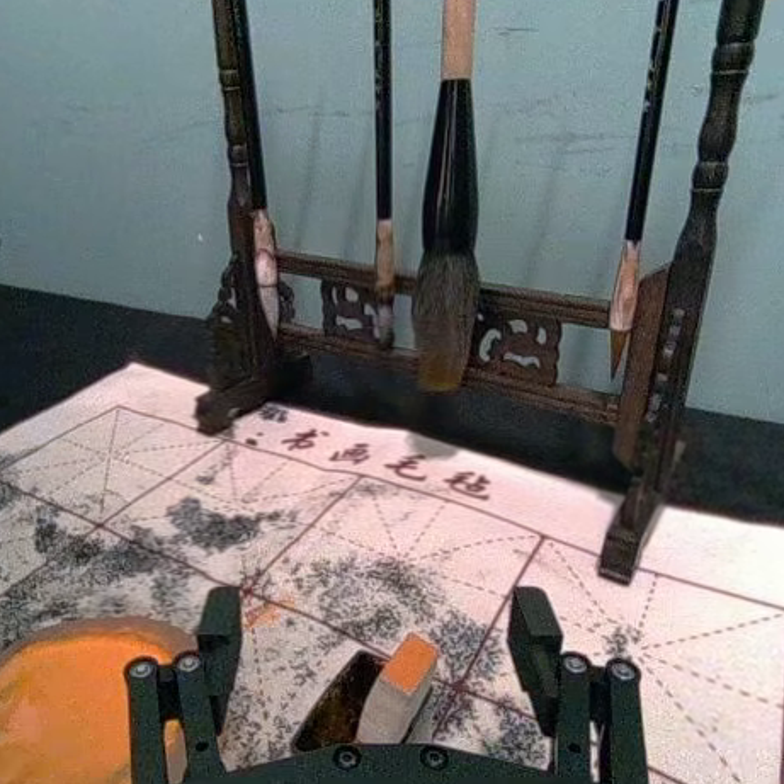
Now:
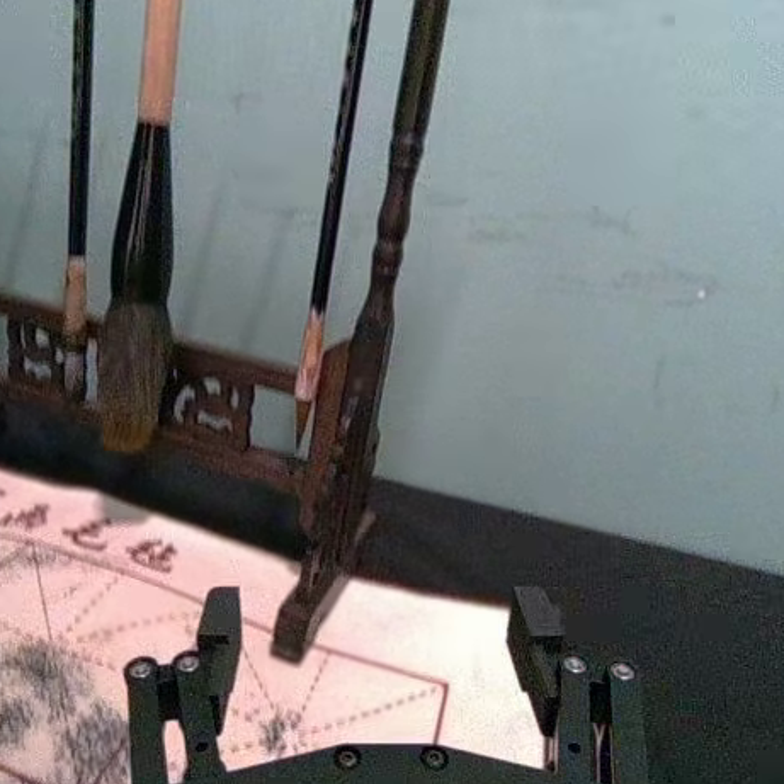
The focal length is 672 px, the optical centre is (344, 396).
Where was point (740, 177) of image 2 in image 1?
out of view
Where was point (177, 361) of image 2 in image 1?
[483, 305]
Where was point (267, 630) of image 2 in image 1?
[593, 553]
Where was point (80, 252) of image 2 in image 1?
[388, 213]
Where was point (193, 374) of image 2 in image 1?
[498, 317]
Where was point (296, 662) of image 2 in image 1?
[627, 584]
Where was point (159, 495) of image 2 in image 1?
[466, 431]
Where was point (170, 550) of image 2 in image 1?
[483, 480]
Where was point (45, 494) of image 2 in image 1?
[361, 434]
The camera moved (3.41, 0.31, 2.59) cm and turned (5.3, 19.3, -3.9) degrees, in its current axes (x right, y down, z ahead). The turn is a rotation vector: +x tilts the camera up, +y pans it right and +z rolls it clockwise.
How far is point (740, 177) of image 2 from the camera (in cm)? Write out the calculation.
Same point in image 1: out of view, so can't triangulate
Estimated depth ≈ 34.5 cm
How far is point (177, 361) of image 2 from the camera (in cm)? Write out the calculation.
Same point in image 1: (483, 305)
Lens distortion: small
Corrected for the turn = (483, 305) rotated by (-5.3, -19.3, 3.9) degrees = (258, 371)
Parallax in x = 258 − 177 = 81 px
Pixels from centre = 258 − 344 = -86 px
Depth = (focal length × move right − pixels from centre × move ahead) / parallax = (672 × 3.41 − (-86) × 2.59) / 81 = (2291.52 − (-222.74)) / 81 = 2514.26 / 81 = 31.0 cm
